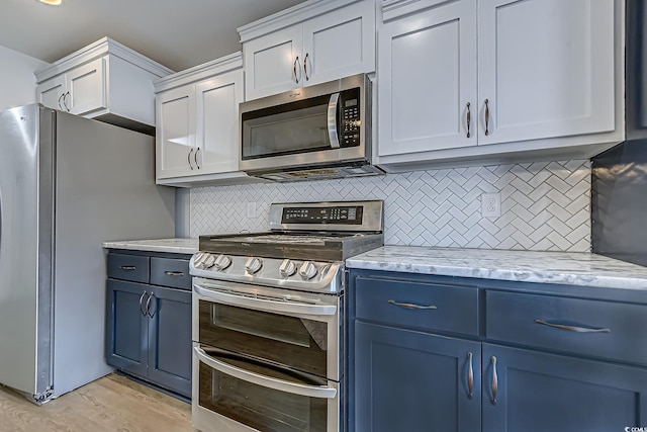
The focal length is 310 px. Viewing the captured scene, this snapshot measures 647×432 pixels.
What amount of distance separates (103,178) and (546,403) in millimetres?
2643

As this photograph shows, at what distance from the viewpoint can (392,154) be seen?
1.59 m

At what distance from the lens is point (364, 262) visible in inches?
49.1

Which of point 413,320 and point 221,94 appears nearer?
point 413,320

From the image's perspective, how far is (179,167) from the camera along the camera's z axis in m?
2.37

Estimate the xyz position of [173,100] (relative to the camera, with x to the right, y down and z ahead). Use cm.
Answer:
(-115, -88, 239)

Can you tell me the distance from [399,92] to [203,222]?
1910 millimetres

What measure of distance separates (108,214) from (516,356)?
246 cm

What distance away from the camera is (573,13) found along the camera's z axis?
3.99 ft

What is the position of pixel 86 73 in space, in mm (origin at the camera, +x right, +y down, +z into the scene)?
(-1759, -1058, 2311)

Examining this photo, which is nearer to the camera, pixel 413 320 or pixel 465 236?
pixel 413 320

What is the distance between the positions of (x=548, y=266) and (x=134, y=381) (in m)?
2.42

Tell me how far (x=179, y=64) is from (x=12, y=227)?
1.74 metres

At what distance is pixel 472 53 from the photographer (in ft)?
4.57

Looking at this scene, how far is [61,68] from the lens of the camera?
2.46 meters

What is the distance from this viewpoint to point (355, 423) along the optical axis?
1.27 m

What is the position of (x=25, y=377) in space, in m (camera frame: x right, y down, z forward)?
(-1.74, 0.95, 1.82)

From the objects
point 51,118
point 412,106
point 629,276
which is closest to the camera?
point 629,276

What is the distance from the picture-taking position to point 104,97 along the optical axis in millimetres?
2232

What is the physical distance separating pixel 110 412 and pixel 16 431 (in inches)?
15.6

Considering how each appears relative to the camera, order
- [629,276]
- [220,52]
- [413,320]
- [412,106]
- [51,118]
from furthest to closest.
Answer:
[220,52] > [51,118] > [412,106] > [413,320] > [629,276]

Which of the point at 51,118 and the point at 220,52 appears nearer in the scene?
the point at 51,118

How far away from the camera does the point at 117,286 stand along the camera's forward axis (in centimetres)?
209
